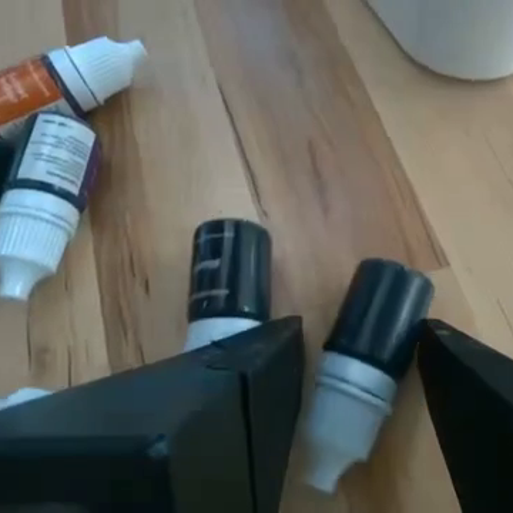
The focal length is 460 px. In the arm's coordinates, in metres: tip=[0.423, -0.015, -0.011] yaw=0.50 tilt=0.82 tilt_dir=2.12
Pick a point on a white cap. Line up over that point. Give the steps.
White cap: pixel (348, 409)
Where the gripper would land: (368, 336)
Error right in the image ≈ -0.005 m
Error up in the image ≈ -0.018 m
Image right, in the arm's axes = (cos(yaw), sin(yaw)) = (cos(0.50), sin(0.50)) = (0.878, 0.479)
Image up, in the arm's axes = (-sin(yaw), cos(yaw)) = (-0.479, 0.878)
Move = error right × image right + error up × image up = -0.005 × (0.878, 0.479) + (-0.018) × (-0.479, 0.878) = (0.004, -0.018) m
New position = tip + move = (0.423, -0.015) + (0.004, -0.018) = (0.427, -0.033) m
Length of the move = √(0.004² + (-0.018)²) = 0.018 m
Already lined up (within 0.02 m)? 0.018 < 0.02, so yes
